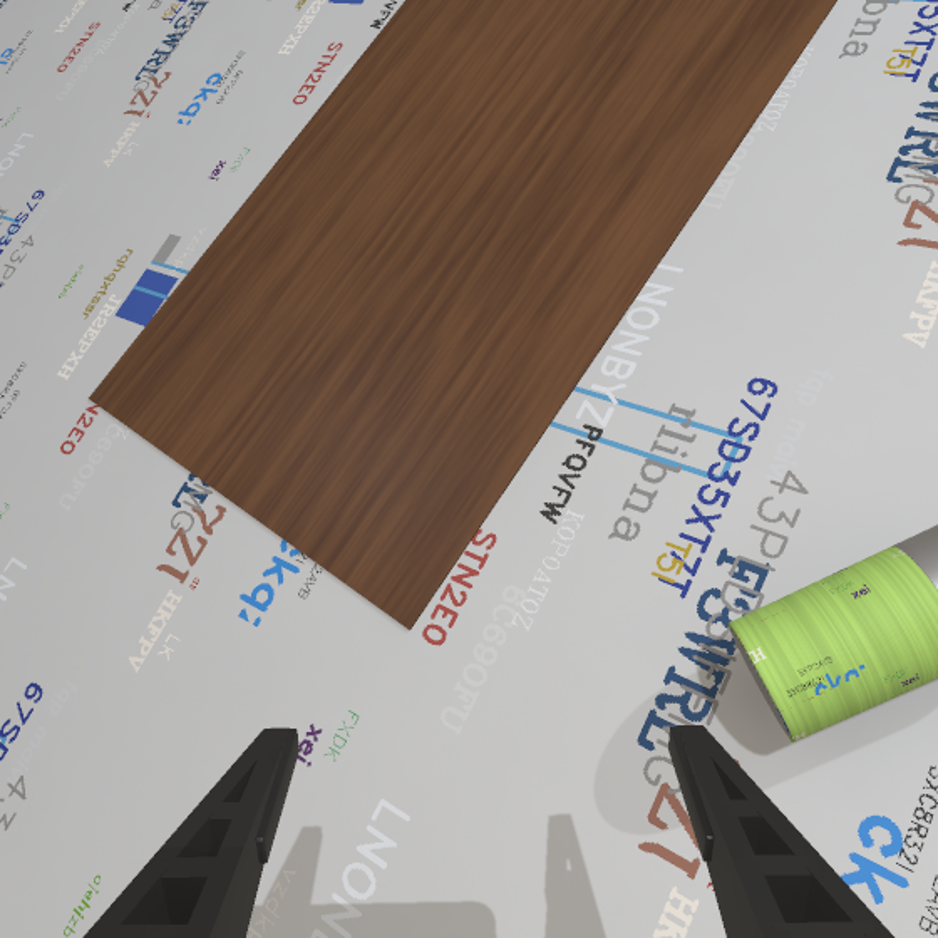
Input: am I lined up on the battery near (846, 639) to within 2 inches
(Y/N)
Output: N.
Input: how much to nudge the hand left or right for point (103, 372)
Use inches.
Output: Left: 7 inches.
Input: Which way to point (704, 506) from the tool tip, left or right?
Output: Right.
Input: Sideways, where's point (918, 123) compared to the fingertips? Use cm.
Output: Right: 15 centimeters.
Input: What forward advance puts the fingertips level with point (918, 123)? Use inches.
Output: About 8 inches.
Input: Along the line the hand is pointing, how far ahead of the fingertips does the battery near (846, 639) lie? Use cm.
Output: About 6 centimeters.
